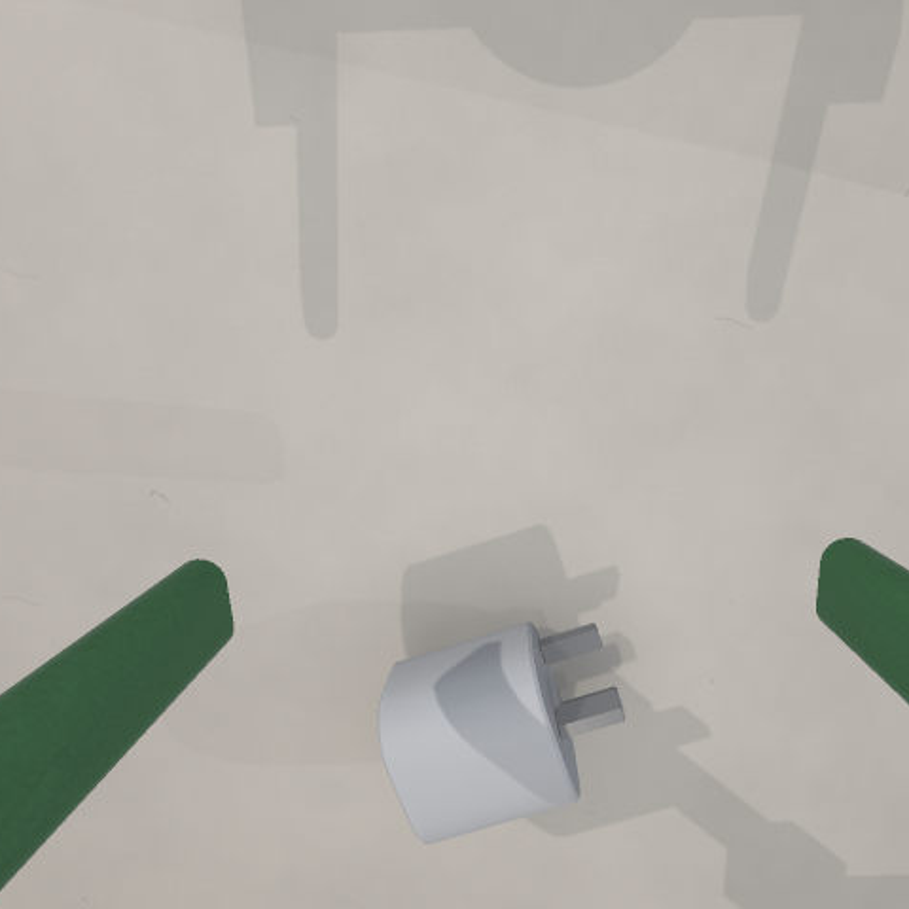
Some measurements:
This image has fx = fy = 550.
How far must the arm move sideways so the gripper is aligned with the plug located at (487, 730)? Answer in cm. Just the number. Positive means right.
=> -0.8
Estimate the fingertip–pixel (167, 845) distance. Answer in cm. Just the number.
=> 18.0
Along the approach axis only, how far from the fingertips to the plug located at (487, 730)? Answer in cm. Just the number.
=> 2.2
